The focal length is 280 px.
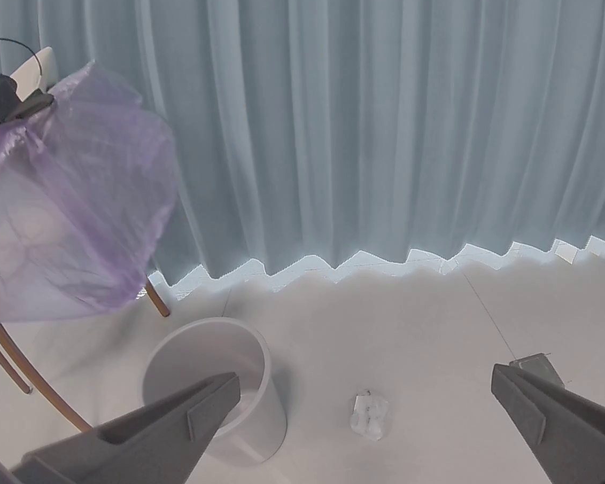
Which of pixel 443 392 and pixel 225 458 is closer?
pixel 225 458

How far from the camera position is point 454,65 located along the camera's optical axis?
566mm

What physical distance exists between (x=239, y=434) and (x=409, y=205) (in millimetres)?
688

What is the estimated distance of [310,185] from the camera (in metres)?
0.830

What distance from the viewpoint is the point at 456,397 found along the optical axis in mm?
501

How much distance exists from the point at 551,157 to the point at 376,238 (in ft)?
2.130

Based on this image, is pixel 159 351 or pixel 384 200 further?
pixel 384 200

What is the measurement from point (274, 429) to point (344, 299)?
0.446 meters

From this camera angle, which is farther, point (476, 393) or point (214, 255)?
point (214, 255)

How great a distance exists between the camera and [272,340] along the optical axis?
29.32 inches

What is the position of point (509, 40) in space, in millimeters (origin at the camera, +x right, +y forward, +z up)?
(516, 495, 548)

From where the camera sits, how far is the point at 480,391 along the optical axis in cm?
49.5

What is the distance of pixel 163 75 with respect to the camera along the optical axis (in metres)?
0.605

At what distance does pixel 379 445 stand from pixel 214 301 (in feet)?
2.164

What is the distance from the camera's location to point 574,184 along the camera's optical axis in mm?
639

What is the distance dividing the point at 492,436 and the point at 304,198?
0.798 metres

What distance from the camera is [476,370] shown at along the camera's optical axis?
53.9cm

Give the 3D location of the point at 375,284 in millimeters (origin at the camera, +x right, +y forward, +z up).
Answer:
(234, 865, -138)

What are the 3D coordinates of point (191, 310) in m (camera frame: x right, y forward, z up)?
(-0.366, 0.888, -0.219)

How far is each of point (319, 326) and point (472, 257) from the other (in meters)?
0.617

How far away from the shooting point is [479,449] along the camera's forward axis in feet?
1.290
